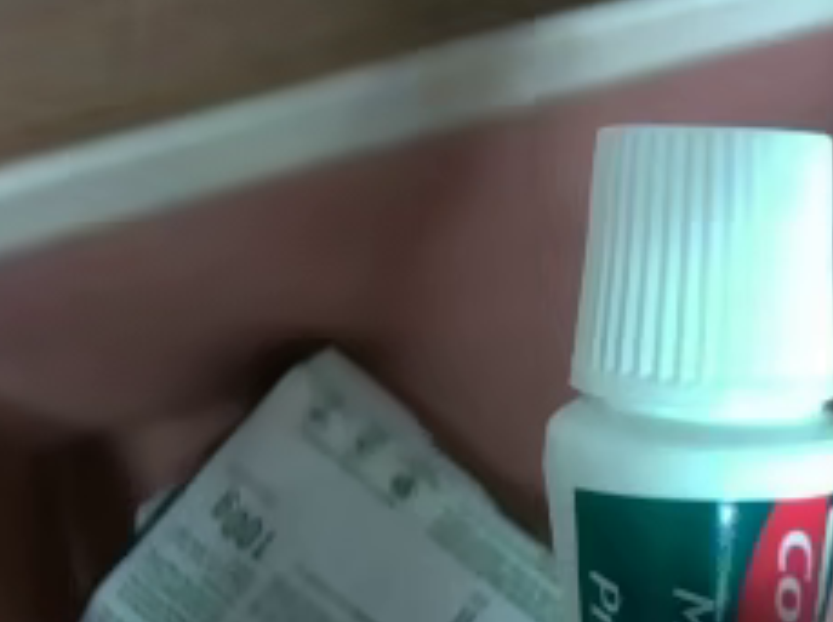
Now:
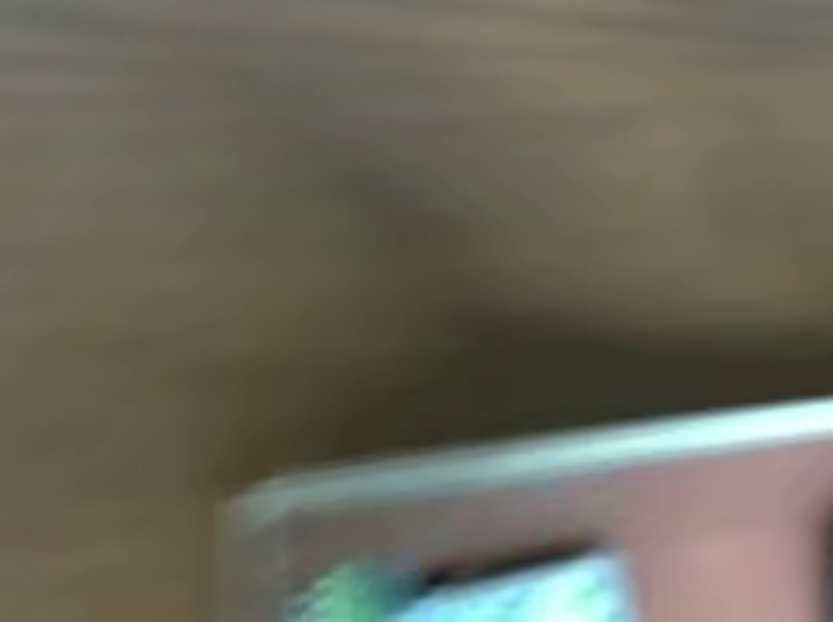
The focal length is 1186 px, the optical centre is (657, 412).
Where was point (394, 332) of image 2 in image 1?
[138, 74]
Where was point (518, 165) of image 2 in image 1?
out of view
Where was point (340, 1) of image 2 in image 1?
out of view
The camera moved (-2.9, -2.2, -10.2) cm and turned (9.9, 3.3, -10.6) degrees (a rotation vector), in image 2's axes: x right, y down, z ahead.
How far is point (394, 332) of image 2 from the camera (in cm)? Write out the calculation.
Match in image 1: (138, 74)
Lens distortion: small
With the camera's turn undone = (138, 74) rotated by (-9.9, -3.3, 10.6) degrees = (130, 187)
Shift in x = 130 − 394 = -264 px
Pixels from centre = 130 − 657 = -527 px
Depth = (focal length × move right − pixels from centre × move ahead) / shift = (1186 × (-2.9) − (-527) × (-10.2)) / (-264) = (-3439.4 − 5375.4) / (-264) = -8814.8 / (-264) = 33.4 cm
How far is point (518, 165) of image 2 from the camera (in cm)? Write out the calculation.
Match in image 1: out of view, so can't triangulate
Depth ≈ 35.9 cm
